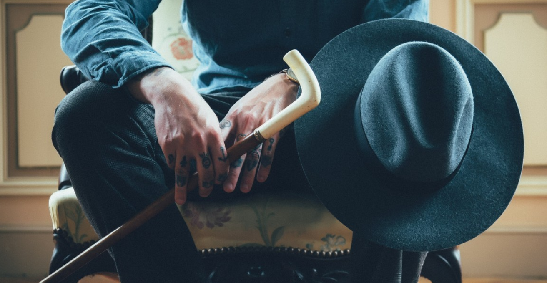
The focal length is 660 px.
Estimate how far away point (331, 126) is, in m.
1.055
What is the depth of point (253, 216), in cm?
126.4
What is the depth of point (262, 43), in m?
1.384
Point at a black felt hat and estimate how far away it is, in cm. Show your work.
Position in the image: (411, 135)
Endpoints: (345, 32), (473, 236)
Size in the image = sqrt((473 - 345)^2 + (236 - 32)^2) = 241 px
True size: about 37.0 cm
Depth = focal length * true size / size in the image = 660 * 37.0 / 241 = 101.3 cm
